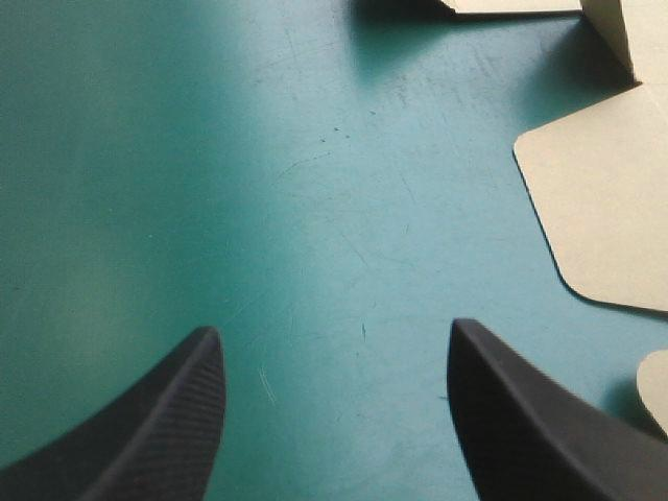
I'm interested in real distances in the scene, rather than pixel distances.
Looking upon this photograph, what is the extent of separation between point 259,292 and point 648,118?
0.902 ft

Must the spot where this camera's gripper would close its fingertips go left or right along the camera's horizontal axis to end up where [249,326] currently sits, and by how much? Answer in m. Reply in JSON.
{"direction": "left", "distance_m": 0.042}

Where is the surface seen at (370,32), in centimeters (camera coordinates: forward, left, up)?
(40.8, -3.2, 15.1)

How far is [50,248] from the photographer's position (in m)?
0.298

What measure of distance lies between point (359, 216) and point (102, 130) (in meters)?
0.188

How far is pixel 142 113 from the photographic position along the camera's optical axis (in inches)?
14.26

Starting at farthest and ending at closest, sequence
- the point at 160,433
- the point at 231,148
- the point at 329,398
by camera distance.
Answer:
the point at 231,148, the point at 329,398, the point at 160,433

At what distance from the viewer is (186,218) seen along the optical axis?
12.08 inches

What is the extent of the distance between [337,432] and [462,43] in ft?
0.987

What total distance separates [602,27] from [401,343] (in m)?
0.294

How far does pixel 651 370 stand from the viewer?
244 mm

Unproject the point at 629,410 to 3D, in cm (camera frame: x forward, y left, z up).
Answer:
(23.4, -13.5, -8.4)

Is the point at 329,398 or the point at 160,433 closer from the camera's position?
the point at 160,433

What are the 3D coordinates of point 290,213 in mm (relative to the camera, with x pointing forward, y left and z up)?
(306, 23, 7)

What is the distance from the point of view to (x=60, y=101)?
0.372 metres

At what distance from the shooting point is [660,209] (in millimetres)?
297

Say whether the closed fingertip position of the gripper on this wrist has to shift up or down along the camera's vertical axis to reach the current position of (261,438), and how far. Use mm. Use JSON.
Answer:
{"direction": "down", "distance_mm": 64}

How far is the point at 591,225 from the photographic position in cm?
29.3

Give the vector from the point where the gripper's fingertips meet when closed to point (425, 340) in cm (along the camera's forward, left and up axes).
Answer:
(13.6, -4.6, -2.6)

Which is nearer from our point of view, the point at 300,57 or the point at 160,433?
the point at 160,433

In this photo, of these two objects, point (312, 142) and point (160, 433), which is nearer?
point (160, 433)

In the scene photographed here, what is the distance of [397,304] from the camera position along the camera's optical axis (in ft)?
0.881

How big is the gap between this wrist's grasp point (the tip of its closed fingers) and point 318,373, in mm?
135

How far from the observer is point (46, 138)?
35.0 cm

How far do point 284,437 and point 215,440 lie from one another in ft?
0.429

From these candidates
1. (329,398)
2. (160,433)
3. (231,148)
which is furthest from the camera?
(231,148)

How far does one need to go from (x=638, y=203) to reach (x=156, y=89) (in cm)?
32.5
